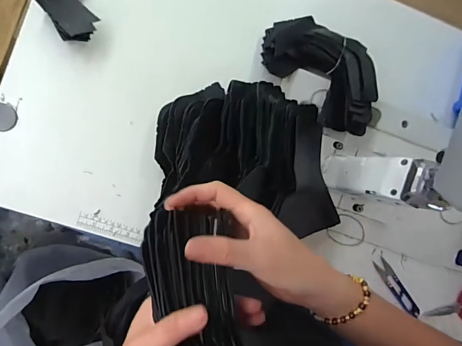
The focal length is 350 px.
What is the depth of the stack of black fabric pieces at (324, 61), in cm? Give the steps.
Edge pixels: (269, 28), (369, 125)
Actual span: about 21.7 cm
Apparent span = sqrt((369 - 269)^2 + (125 - 28)^2) = 139 px
Distance from the camera = focal length * actual span / apparent span = 350 * 21.7 / 139 = 54.6 cm
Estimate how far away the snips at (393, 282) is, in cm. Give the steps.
Edge pixels: (379, 260), (417, 317)
Actual span: about 11.7 cm
Apparent span = sqrt((417 - 379)^2 + (317 - 260)^2) = 69 px
Distance from the camera = focal length * actual span / apparent span = 350 * 11.7 / 69 = 59.3 cm
